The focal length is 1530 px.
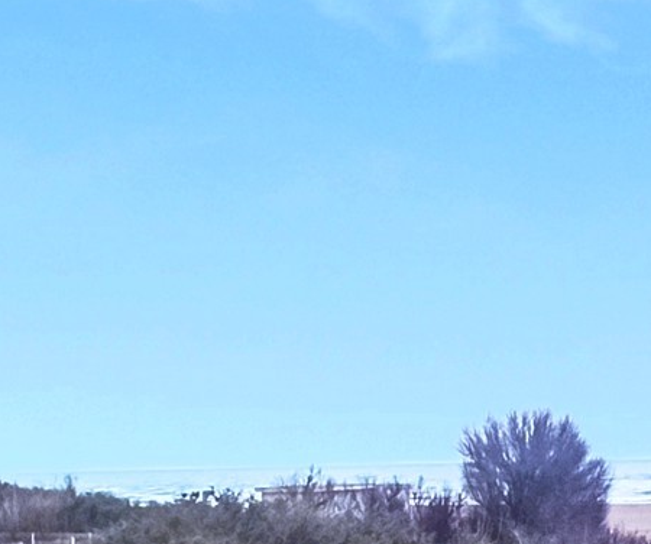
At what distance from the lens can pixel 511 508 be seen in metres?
27.9

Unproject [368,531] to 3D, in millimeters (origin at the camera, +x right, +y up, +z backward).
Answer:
(629, -3828, -22433)

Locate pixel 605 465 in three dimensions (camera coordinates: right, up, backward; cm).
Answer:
(552, -381, -2997)

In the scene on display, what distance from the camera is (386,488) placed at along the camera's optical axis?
93.0 ft

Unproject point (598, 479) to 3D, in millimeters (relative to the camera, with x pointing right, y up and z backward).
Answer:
(5239, -3996, -29221)

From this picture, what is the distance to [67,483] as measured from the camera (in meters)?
33.6

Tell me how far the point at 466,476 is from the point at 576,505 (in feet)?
7.50

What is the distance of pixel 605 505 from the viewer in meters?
28.8

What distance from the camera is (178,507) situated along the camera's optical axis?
931 inches

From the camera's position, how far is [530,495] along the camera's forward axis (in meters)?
28.0

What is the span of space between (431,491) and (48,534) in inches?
329

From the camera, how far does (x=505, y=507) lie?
27778 millimetres

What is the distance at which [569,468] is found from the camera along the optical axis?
93.8ft

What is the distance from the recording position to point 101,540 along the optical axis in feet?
62.8

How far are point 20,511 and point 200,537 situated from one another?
11.5m
